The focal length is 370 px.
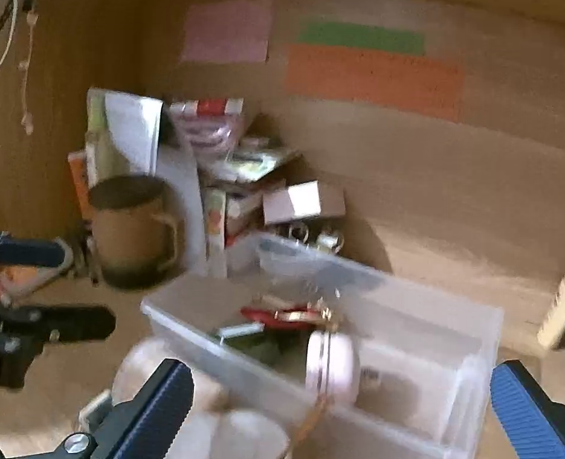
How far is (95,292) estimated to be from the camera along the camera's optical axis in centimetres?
40.4

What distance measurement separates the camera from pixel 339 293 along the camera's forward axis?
0.36 meters

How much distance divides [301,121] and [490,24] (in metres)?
0.25

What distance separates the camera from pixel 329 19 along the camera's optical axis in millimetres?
379

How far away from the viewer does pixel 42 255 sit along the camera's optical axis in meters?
0.22

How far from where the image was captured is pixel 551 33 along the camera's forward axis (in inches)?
10.26

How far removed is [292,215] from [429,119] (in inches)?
7.14

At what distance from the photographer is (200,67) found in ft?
1.61

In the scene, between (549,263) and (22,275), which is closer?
(549,263)

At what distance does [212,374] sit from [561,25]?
1.463 feet

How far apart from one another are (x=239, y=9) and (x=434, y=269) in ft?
1.36

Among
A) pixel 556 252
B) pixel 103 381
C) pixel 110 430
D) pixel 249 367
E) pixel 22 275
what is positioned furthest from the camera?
pixel 22 275

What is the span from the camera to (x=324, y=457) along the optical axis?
22.6 cm

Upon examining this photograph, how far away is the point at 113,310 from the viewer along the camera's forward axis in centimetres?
37.9

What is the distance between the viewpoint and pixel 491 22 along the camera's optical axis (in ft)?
0.95

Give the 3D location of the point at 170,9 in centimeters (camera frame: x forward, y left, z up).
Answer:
(48.0, 18.2, 33.5)

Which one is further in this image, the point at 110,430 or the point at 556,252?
the point at 556,252

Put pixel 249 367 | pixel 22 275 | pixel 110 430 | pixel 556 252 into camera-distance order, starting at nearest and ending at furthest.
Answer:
pixel 110 430
pixel 249 367
pixel 556 252
pixel 22 275

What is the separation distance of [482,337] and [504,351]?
81mm

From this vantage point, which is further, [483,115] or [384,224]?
[384,224]

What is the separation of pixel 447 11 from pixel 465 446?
15.17 inches

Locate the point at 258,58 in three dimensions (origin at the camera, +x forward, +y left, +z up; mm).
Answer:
(443, 37, 218)

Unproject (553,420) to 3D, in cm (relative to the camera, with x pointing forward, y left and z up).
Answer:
(6.1, -6.2, -4.4)
